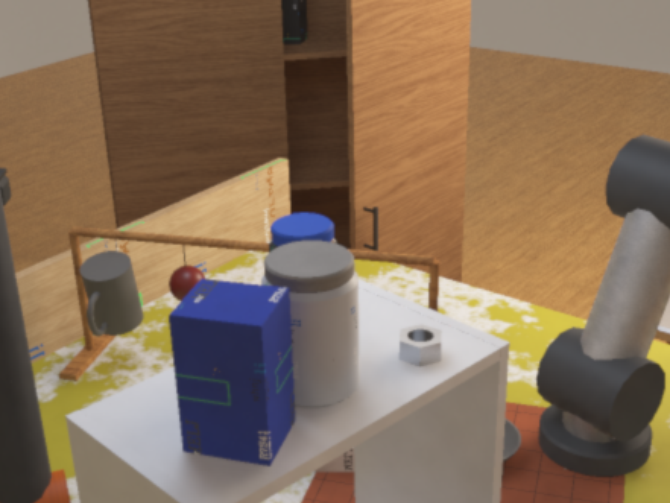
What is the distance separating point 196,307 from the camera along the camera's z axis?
0.781m

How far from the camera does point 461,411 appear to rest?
1.035 m

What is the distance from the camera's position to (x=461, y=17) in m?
2.223

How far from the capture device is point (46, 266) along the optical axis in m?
1.582

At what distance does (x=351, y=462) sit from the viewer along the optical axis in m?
1.329

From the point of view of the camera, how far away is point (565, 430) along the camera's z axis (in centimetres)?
135.4

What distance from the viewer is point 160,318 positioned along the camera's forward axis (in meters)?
1.735

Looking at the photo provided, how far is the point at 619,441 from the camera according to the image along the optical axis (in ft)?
4.366

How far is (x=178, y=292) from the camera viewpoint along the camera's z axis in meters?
1.498

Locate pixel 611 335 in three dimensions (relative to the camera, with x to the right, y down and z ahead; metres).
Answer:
(0.344, 0.105, 1.292)
